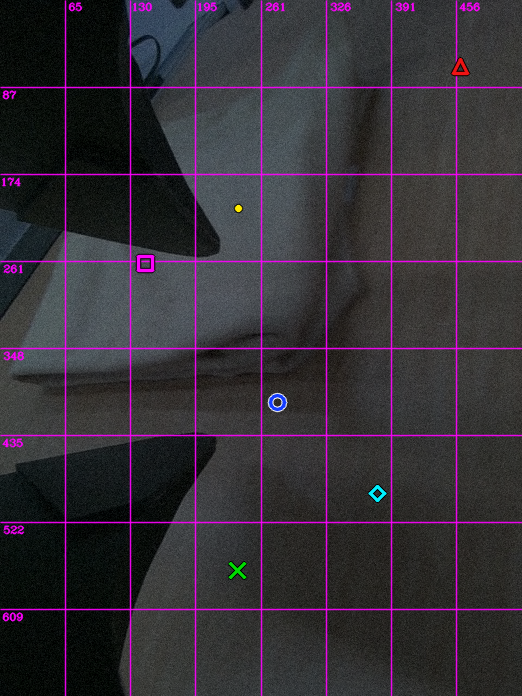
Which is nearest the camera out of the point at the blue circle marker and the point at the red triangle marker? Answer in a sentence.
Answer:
That's the point at the blue circle marker.
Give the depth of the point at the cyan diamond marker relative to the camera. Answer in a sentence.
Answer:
I'd say 129 millimetres.
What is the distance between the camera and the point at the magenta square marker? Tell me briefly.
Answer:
Looks like 245 millimetres.
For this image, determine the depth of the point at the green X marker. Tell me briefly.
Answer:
140 millimetres from the camera.
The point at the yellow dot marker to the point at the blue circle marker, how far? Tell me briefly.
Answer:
112 millimetres
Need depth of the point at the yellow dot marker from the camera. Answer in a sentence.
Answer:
It's 224 millimetres away.
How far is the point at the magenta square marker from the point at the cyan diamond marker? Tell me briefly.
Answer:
About 181 millimetres, straight-line.
